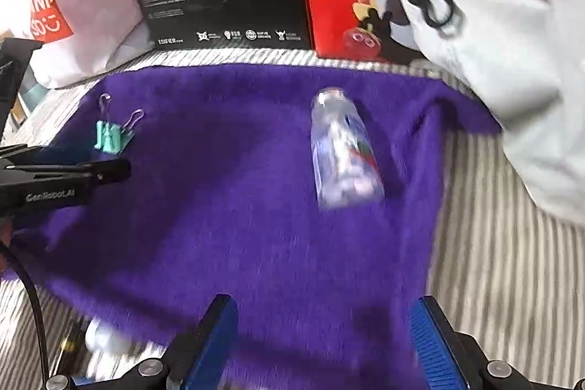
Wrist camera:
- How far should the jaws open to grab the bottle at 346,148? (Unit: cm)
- 3.7 centimeters
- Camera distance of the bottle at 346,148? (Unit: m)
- Roughly 0.192 meters from the viewpoint.
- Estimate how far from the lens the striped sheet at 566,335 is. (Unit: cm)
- Maybe 15.4 centimeters.
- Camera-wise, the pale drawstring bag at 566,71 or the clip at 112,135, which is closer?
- It's the pale drawstring bag.
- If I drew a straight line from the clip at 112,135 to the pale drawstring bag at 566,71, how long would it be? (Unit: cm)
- approx 33.6 centimeters
